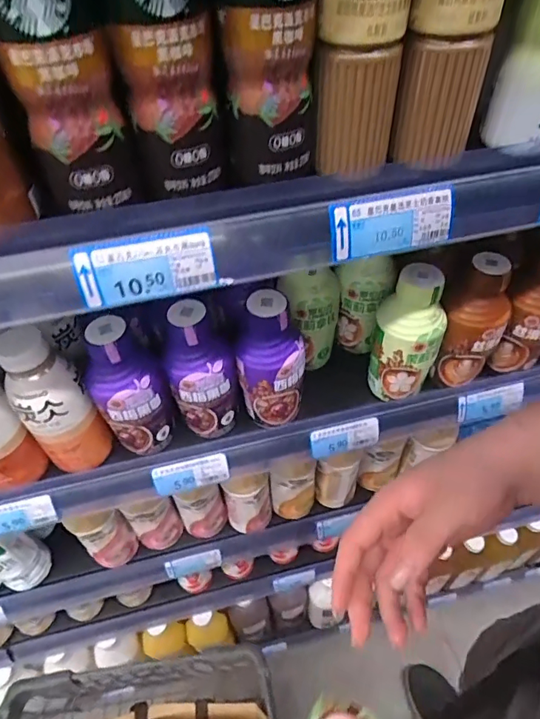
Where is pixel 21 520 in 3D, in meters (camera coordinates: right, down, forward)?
(-0.254, 0.165, 0.488)

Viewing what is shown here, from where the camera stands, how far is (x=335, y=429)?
51.8 centimetres

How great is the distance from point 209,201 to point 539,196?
0.23 meters

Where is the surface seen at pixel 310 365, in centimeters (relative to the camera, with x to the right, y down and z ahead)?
(4.7, 0.7, 55.2)

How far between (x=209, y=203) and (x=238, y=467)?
0.31 meters

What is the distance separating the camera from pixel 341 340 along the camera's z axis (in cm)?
56.4

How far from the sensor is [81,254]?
11.16 inches

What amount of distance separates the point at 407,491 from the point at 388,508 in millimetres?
19

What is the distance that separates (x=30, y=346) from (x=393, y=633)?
0.35 m

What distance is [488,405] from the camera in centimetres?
54.7

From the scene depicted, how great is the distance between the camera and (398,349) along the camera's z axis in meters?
0.46

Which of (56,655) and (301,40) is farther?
(56,655)

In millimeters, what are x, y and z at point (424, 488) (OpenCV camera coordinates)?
(110, 92, 339)

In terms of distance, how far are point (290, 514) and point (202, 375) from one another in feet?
1.23

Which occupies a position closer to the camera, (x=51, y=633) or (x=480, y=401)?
(x=480, y=401)

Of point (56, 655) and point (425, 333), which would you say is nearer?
point (425, 333)

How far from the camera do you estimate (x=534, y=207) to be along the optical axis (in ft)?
1.09

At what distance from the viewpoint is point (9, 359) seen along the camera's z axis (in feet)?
1.24

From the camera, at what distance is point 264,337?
0.42 meters

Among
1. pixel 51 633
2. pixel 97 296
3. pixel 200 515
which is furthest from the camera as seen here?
pixel 51 633

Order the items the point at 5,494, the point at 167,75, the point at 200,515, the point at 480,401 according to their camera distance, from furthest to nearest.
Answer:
the point at 200,515 > the point at 480,401 > the point at 5,494 > the point at 167,75

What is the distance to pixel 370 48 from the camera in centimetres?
25.5

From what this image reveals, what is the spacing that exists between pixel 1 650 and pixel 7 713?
0.30 m
